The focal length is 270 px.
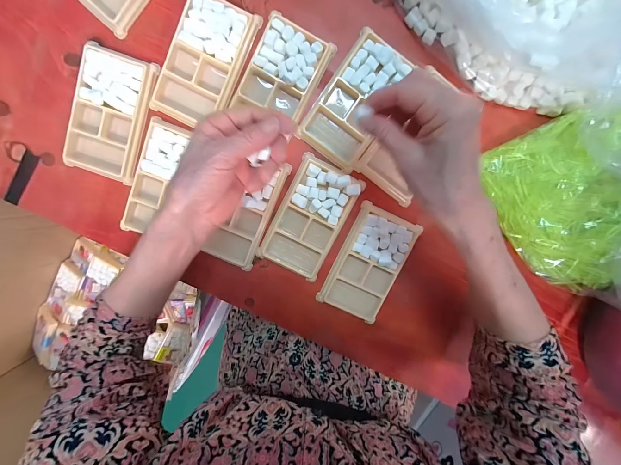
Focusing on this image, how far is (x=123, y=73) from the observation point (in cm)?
29.4

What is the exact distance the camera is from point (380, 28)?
296mm

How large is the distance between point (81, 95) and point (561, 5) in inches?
19.56

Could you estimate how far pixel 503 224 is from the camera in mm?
311

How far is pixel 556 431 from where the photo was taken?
0.215 m

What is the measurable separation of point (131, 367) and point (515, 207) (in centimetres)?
45.1

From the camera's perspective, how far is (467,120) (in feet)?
0.562

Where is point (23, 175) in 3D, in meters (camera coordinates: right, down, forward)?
(-0.346, -0.068, 0.320)

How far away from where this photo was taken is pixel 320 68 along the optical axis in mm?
291

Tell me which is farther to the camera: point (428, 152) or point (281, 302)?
point (281, 302)

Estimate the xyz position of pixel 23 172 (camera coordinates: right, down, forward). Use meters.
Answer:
(-0.346, -0.073, 0.320)

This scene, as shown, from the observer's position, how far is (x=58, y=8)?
0.961 ft

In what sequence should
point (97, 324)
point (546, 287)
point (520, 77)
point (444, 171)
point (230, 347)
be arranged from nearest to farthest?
point (444, 171), point (97, 324), point (520, 77), point (546, 287), point (230, 347)

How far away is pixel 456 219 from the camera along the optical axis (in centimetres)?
19.0

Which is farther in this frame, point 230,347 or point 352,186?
point 230,347

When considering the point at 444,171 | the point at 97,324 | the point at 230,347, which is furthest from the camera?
the point at 230,347

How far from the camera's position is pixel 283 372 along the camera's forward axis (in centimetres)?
34.7

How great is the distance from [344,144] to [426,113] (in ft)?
0.482

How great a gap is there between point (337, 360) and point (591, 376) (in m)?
0.325

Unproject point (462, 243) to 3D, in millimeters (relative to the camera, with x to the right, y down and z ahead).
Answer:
(115, 9, 200)

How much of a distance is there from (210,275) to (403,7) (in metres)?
0.378

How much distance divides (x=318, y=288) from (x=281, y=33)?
0.956 feet

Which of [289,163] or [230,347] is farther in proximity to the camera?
[230,347]
